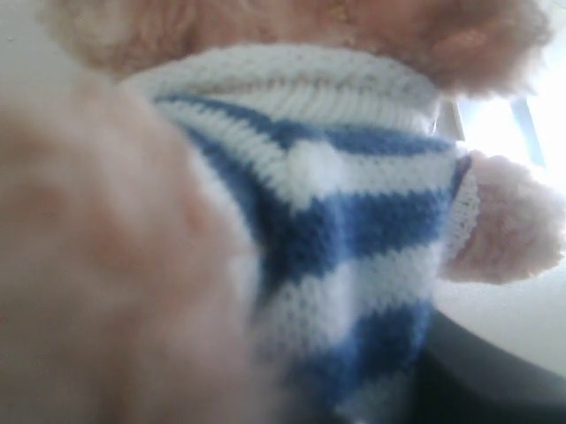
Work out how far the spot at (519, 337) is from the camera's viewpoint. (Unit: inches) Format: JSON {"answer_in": 14.5}
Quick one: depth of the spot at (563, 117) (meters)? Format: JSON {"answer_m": 0.670}
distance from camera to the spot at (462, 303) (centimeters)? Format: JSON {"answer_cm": 34.1}
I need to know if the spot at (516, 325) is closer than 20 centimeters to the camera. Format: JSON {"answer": false}
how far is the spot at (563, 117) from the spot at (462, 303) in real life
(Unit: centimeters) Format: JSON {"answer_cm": 48.3}
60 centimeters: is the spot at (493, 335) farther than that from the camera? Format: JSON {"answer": false}
